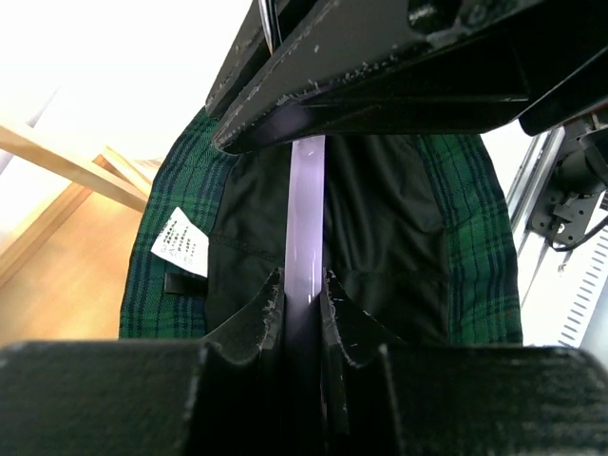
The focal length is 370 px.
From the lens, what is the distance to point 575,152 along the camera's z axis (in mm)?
492

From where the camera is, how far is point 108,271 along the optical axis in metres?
0.546

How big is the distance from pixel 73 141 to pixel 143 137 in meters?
0.150

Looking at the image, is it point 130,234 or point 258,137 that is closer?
point 258,137

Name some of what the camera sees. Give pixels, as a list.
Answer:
- skirt (470, 238)
- hanger (305, 218)

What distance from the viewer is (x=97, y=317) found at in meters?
0.531

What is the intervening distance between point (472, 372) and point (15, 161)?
2.499 ft

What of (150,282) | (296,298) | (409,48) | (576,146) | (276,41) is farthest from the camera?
(576,146)

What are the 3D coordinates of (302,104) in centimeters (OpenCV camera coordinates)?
(-0.1, -3.0, 9.1)

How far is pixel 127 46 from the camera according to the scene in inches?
22.01

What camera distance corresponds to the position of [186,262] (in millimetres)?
205

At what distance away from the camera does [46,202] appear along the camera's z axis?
21.11 inches

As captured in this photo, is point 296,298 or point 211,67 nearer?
point 296,298

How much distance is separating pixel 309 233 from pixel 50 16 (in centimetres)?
66.1

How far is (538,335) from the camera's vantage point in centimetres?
48.6

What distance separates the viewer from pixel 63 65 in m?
0.610

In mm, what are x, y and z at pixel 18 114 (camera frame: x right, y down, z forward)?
(-458, -182, 587)

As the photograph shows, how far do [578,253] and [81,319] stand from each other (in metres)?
0.709
